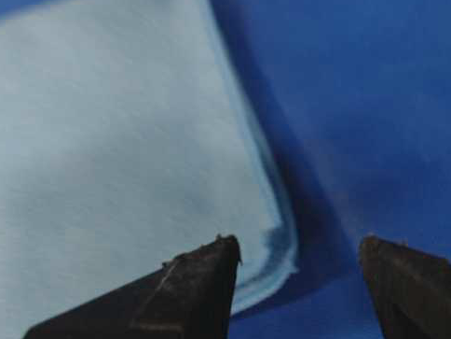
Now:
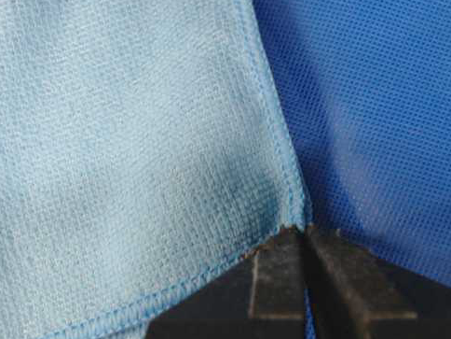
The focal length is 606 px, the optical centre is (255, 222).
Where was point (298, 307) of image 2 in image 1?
on the gripper
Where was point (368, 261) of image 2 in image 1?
on the gripper
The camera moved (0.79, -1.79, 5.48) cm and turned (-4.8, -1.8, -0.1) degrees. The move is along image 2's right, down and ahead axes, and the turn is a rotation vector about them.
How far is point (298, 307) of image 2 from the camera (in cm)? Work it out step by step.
Match in image 1: it moves with the camera, so can't triangulate
Depth ~ 9.6 cm
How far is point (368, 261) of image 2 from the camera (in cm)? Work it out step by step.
Match in image 1: it moves with the camera, so can't triangulate
Depth ~ 12.5 cm
